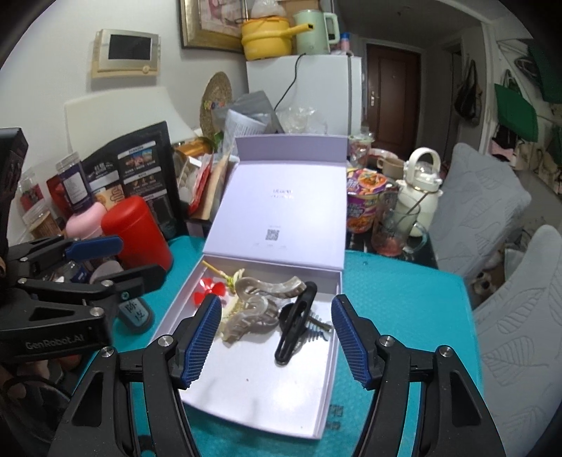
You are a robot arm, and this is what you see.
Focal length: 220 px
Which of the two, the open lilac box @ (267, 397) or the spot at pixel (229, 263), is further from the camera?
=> The spot at pixel (229, 263) is the more distant one.
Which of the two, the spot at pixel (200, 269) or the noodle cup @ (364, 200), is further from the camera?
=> The noodle cup @ (364, 200) is the more distant one.
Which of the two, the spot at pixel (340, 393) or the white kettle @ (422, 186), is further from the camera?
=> The white kettle @ (422, 186) is the more distant one.
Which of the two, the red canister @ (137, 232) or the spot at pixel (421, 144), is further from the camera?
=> The spot at pixel (421, 144) is the more distant one.
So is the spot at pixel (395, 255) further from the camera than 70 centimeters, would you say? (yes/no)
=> No.
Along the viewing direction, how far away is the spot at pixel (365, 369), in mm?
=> Estimated at 65 millimeters.
